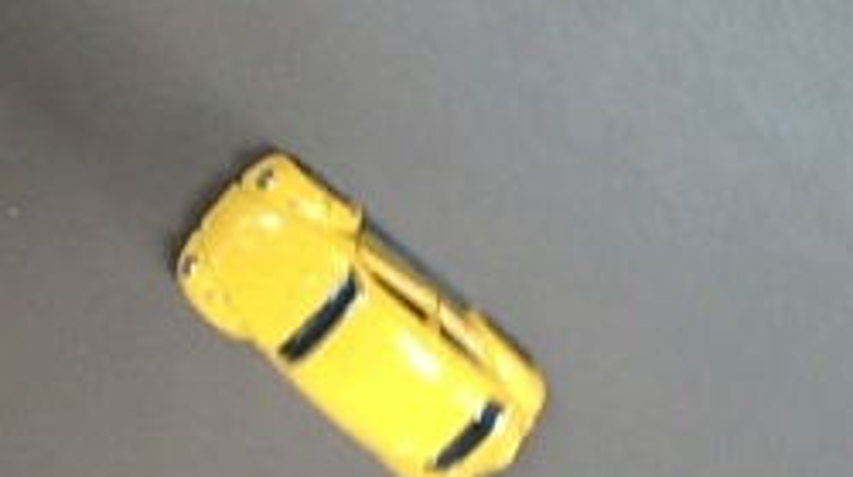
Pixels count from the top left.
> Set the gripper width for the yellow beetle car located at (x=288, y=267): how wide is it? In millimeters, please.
43 mm
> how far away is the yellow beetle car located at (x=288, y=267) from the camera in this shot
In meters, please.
0.319 m
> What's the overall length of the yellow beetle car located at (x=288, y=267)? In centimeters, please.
9.8 cm
